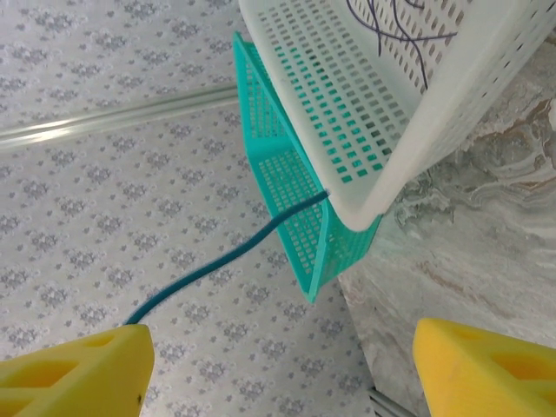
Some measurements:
### Calculate the distance from the spot at x=85, y=18 to the spot at x=358, y=118. Give it in m.
0.485 m

### Is the spot at x=166, y=28 farther from the camera than the spot at x=421, y=155, or is it the other way around?
the spot at x=166, y=28

### how far is the spot at x=421, y=155 from the spot at x=210, y=162 in real life
Give it in m.
0.660 m

### Do you think the spot at x=358, y=118 or the spot at x=210, y=162 is closer to the camera?
the spot at x=358, y=118

### Please tell me the depth of the spot at x=85, y=18 as seen from the camera. Give it in m.
0.527 m

### Could you estimate how far the spot at x=44, y=100 is from the camera (m)?
0.666 m

### The spot at x=111, y=313 to the spot at x=166, y=28, how far (m)?
0.551 m

